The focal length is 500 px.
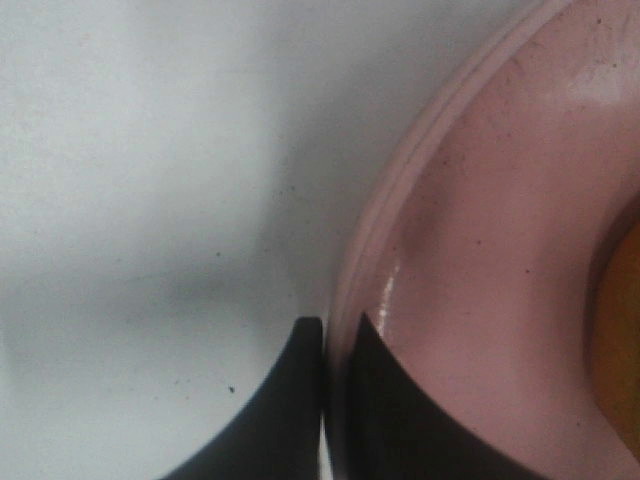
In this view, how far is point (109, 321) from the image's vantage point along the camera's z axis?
12.8 cm

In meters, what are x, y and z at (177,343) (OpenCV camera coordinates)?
(-0.038, 0.033, 0.135)

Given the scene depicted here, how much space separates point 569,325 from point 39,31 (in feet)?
0.490

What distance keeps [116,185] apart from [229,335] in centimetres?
5.0

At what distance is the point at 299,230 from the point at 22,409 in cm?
8.4

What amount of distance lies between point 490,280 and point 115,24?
109 millimetres

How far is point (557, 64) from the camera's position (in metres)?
0.119

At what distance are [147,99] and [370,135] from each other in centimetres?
5.6

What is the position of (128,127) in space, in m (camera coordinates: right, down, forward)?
(-0.044, -0.022, 0.115)

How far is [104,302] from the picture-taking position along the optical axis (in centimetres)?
12.6

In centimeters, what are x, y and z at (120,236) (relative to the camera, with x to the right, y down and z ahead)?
(-4.9, 0.4, 12.2)

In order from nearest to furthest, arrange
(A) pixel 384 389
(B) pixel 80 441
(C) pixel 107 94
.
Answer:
(A) pixel 384 389, (C) pixel 107 94, (B) pixel 80 441

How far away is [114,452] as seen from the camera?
0.457ft

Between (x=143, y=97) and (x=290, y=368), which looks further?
(x=143, y=97)

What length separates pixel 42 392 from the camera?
129mm

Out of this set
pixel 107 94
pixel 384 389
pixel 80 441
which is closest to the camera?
pixel 384 389

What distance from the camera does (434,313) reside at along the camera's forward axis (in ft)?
0.430

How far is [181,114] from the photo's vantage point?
0.386 feet

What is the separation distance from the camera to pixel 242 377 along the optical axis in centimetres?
14.3

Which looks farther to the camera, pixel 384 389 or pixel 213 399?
pixel 213 399

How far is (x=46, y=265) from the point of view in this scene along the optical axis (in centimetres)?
12.0

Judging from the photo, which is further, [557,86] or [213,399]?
[213,399]
